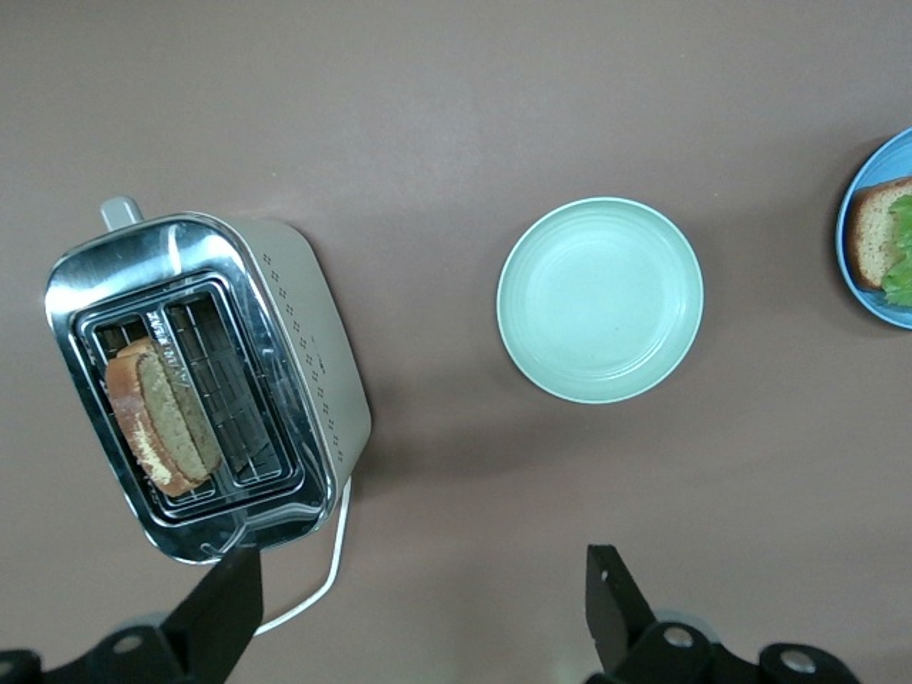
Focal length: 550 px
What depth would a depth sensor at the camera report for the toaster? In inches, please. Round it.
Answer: 15
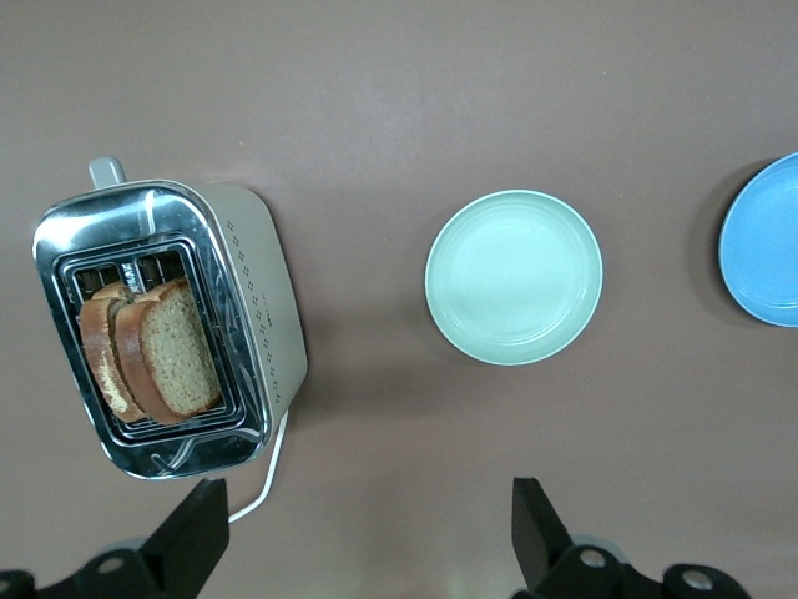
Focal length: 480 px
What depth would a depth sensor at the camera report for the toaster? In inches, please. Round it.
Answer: 15
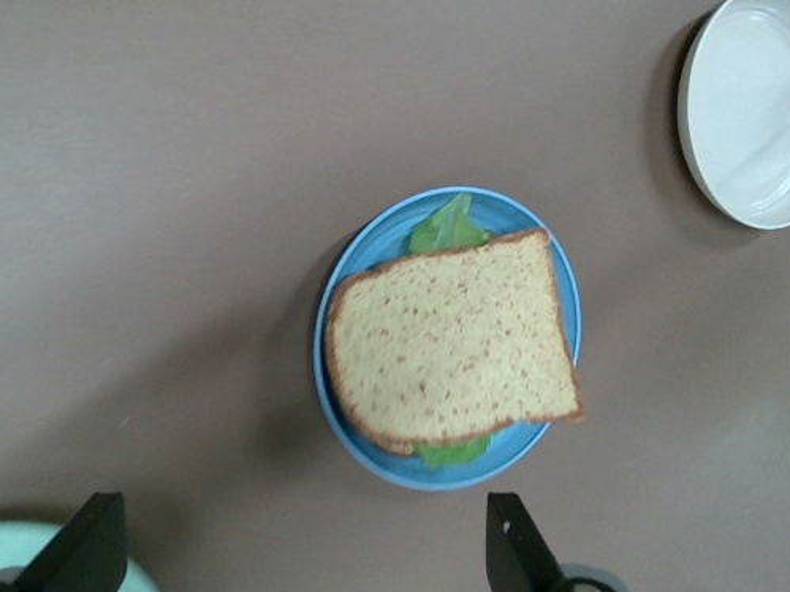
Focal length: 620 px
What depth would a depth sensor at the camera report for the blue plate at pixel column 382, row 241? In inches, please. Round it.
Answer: 16
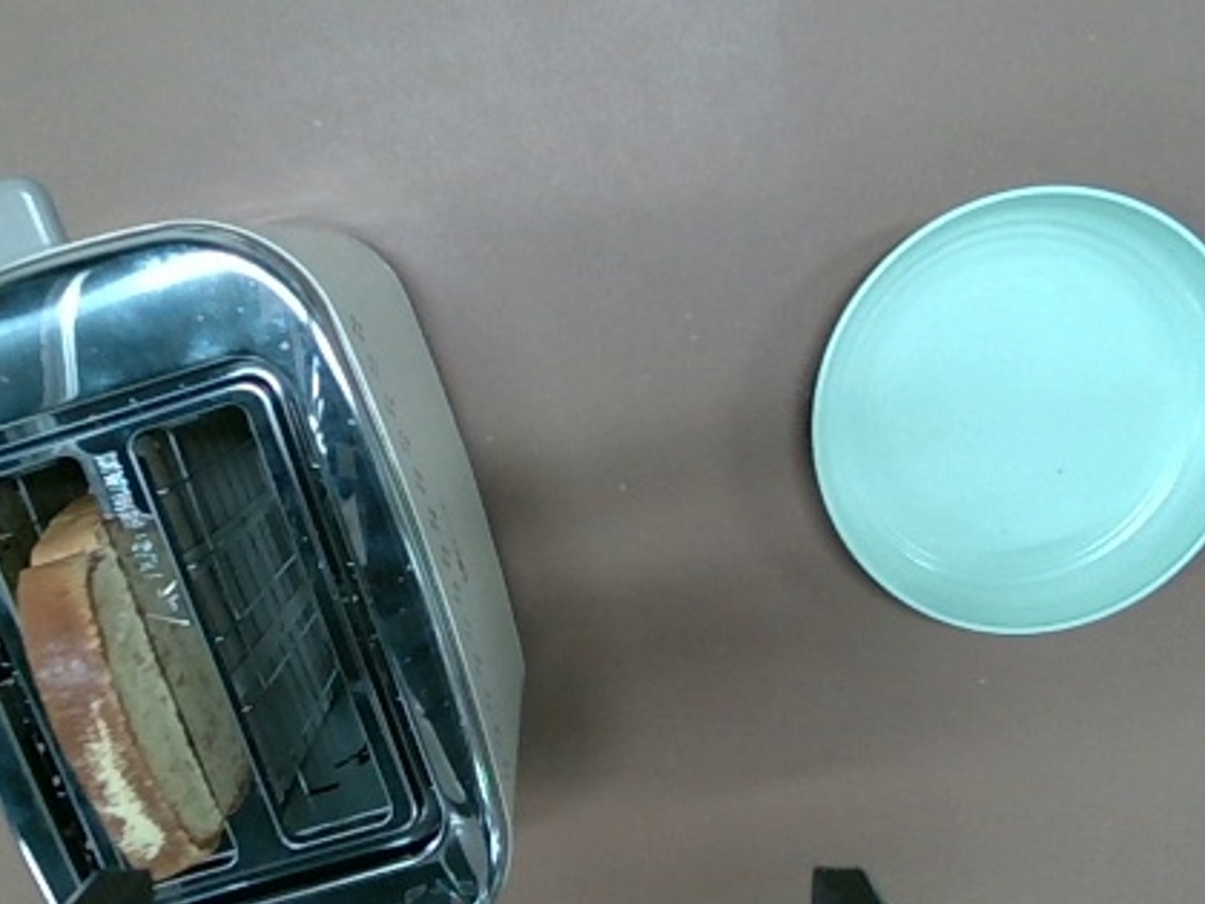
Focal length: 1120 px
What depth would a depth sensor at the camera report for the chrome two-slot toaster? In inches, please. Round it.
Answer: 12
